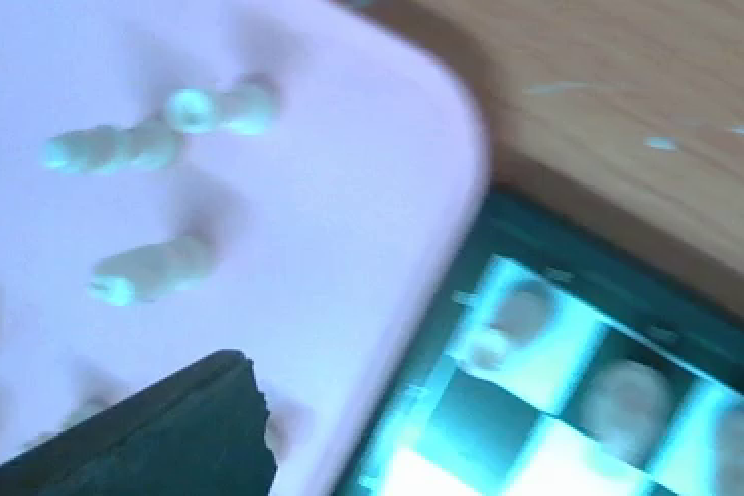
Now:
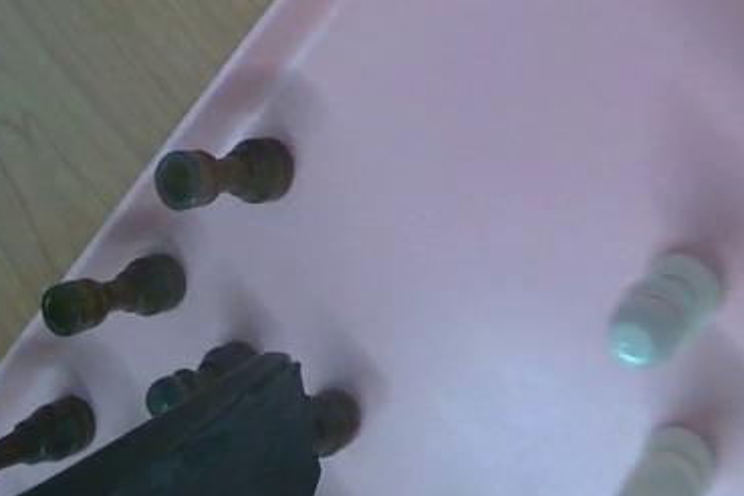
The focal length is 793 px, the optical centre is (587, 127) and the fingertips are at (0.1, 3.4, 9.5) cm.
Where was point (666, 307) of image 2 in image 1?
[99, 137]
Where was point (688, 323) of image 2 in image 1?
[119, 146]
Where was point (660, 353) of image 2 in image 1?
[84, 162]
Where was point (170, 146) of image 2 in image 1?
out of view
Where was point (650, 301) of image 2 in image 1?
[82, 135]
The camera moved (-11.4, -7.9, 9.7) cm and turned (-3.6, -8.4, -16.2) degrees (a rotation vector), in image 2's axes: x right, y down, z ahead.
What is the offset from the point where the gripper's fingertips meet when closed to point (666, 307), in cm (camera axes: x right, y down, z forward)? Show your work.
Match in image 1: (99, 137)
Lens distortion: small
Corrected for the turn = (99, 137) rotated by (3.6, 8.4, 16.2) degrees = (265, -23)
Disparity in x = 265 - 666 = -401 px
Pixels from centre = 265 - 587 = -322 px
Depth = (focal length × move right - pixels from centre × move ahead) / disparity = (793 × (-11.4) - (-322) × 9.7) / (-401) = (-9040.2 - (-3123.4)) / (-401) = -5916.8 / (-401) = 14.8 cm
Right of the camera = (x - centre x) × depth / focal length = (666 - 587) × 14.8 / 793 = 1.5 cm
Down from the camera = (y - centre y) × depth / focal length = (307 - 127) × 14.8 / 793 = 3.4 cm
Offset = (right, down, depth) - fingertips = (1.5, 3.4, 14.8) - (0.1, 3.4, 9.5) = (1.4, 0.0, 5.3) cm
Would the fingertips close on that exact spot? no
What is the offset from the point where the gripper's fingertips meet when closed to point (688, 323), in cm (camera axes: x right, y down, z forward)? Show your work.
Match in image 1: (119, 146)
Lens distortion: small
Corrected for the turn = (119, 146) rotated by (3.6, 8.4, 16.2) degrees = (280, -10)
Disparity in x = 280 - 688 = -408 px
Pixels from centre = 280 - 587 = -307 px
Depth = (focal length × move right - pixels from centre × move ahead) / disparity = (793 × (-11.4) - (-307) × 9.7) / (-408) = (-9040.2 - (-2977.9)) / (-408) = -6062.3 / (-408) = 14.9 cm
Right of the camera = (x - centre x) × depth / focal length = (688 - 587) × 14.9 / 793 = 1.9 cm
Down from the camera = (y - centre y) × depth / focal length = (323 - 127) × 14.9 / 793 = 3.7 cm
Offset = (right, down, depth) - fingertips = (1.9, 3.7, 14.9) - (0.1, 3.4, 9.5) = (1.8, 0.3, 5.4) cm
Would the fingertips close on that exact spot? no
